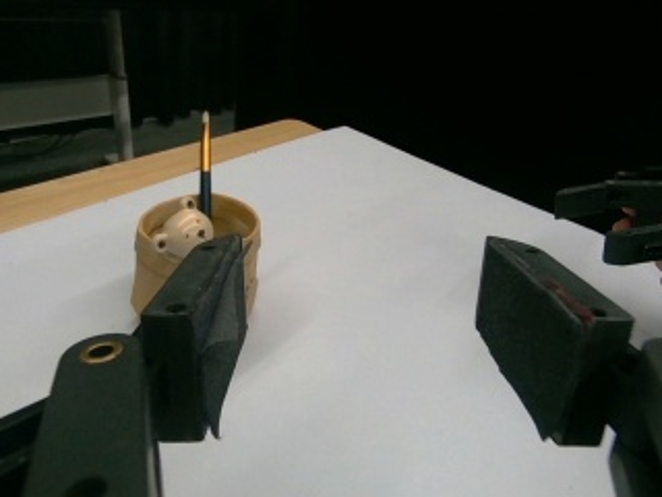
Question: If I'm looking through this camera, how far away is pixel (63,379)?
Answer: 0.060 metres

Question: nearer the camera? pixel (394,257) or pixel (102,110)
Answer: pixel (394,257)

Question: Is pixel (108,56) out past 0.8 metres from the camera?
Answer: yes

Question: Quick one: pixel (414,264) nearer the lens than pixel (17,67)?
Answer: yes

Question: Is pixel (317,301) nearer than 0.5 metres to the camera or not?
Answer: yes

Question: From pixel (17,67), how far is pixel (63,379)?
Answer: 1.782 metres

